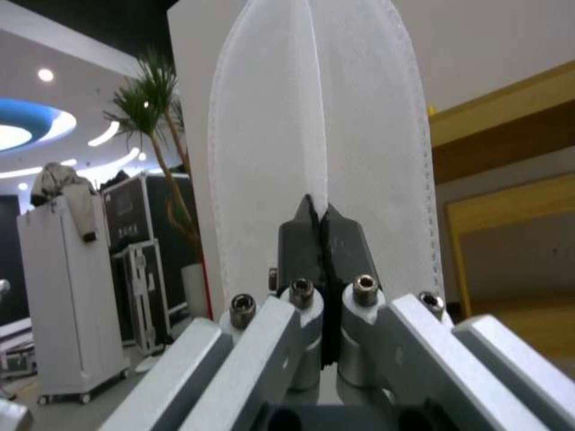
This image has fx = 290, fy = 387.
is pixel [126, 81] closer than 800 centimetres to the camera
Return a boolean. True
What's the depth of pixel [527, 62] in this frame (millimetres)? 1444
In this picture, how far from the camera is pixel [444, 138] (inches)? 49.7
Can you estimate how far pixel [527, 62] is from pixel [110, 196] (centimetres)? 345.3
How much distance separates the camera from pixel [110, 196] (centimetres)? 301.8
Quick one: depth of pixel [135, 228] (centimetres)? 282.2
